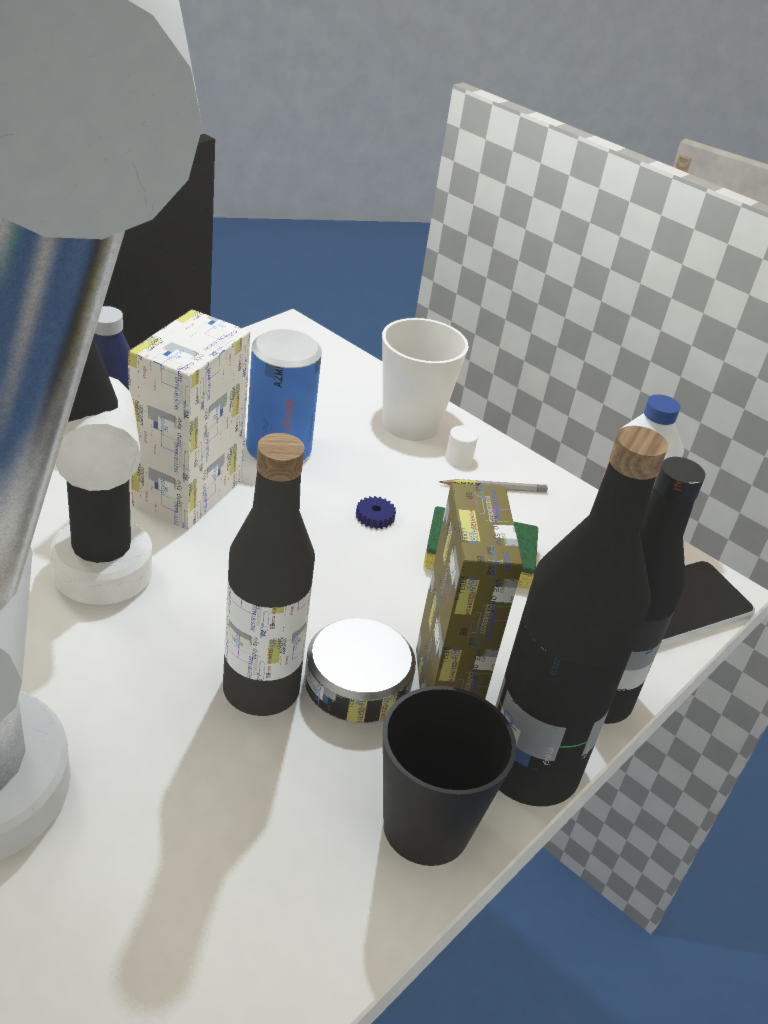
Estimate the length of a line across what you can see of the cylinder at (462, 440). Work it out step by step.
Actual span ≈ 4.1 cm
Endpoints: (457, 466), (465, 426)
Span in pixels = √((465 − 457)² + (466 − 426)²) = 41 px
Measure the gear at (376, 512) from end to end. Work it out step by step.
Actual span ≈ 3.7 cm
Endpoints: (356, 512), (395, 512)
Span in pixels = 395 − 356 = 39 px
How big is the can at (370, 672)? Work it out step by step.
Actual span ≈ 8.2 cm
Endpoints: (306, 662), (412, 679)
Span in pixels = √((412 − 306)² + (679 − 662)²) = 107 px
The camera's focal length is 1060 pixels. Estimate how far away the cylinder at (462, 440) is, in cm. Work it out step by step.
Depth = focal length × actual span / span in pixels = 1060 × 4.1 / 41 = 106.0 cm
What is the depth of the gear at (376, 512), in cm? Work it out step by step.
Depth = focal length × actual span / span in pixels = 1060 × 3.7 / 39 = 100.6 cm
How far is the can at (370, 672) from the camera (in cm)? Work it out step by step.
Depth = focal length × actual span / span in pixels = 1060 × 8.2 / 107 = 81.2 cm
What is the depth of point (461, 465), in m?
1.083
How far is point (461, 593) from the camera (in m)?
0.723
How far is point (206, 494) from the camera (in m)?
0.964
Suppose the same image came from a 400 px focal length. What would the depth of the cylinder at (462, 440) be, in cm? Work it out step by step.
Depth = focal length × actual span / span in pixels = 400 × 4.1 / 41 = 40.0 cm
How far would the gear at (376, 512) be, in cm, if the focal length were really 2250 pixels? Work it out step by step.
Depth = focal length × actual span / span in pixels = 2250 × 3.7 / 39 = 213.5 cm
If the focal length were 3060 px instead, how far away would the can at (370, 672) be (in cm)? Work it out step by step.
Depth = focal length × actual span / span in pixels = 3060 × 8.2 / 107 = 234.5 cm
